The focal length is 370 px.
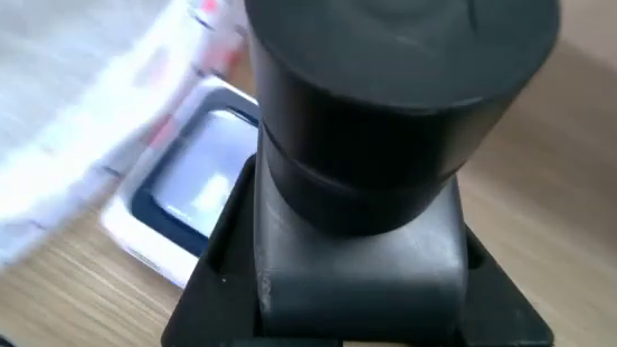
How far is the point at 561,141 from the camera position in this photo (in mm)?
343

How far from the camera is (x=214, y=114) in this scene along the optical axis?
0.216m

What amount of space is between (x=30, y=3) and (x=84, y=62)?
0.225 ft

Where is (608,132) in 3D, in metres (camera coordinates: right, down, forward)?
(0.287, -0.039, 0.358)

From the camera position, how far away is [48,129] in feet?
0.868

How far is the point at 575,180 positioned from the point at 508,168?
0.208 feet

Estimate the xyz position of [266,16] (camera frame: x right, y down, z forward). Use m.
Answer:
(-0.005, -0.020, 0.047)

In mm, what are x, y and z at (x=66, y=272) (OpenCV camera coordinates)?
(-156, 64, 228)

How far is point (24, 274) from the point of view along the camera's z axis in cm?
22.3

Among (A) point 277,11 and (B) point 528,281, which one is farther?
(B) point 528,281

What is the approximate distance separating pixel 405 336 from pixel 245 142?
161 millimetres

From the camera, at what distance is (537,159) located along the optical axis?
0.330 metres

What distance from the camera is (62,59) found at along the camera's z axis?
290mm

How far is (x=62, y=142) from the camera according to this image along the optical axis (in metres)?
0.259

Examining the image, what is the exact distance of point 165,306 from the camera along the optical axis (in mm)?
229

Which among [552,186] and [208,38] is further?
[552,186]

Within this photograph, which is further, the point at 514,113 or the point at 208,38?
the point at 514,113

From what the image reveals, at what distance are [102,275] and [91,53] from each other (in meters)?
0.185

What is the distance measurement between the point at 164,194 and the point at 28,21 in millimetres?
225

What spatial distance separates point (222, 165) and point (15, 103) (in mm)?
193

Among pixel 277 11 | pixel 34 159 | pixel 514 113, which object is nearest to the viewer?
pixel 277 11

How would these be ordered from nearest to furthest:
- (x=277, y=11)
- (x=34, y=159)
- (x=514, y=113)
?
(x=277, y=11) → (x=34, y=159) → (x=514, y=113)

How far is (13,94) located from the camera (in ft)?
0.895
